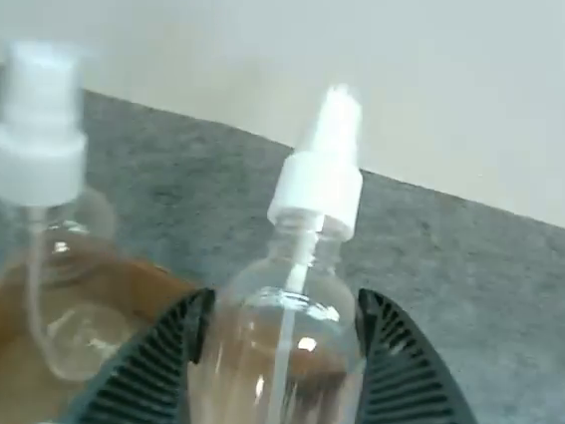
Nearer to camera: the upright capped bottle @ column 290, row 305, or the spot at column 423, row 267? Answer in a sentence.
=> The upright capped bottle @ column 290, row 305 is nearer the lens.
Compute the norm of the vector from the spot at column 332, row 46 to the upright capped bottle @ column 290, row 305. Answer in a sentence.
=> The distance is about 19.5 centimeters.
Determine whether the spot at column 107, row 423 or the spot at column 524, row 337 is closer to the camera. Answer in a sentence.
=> The closer one is the spot at column 107, row 423.
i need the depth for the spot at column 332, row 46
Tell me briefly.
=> Looks like 26.1 centimeters.
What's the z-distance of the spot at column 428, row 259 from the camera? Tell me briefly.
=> 27.4 centimeters from the camera.
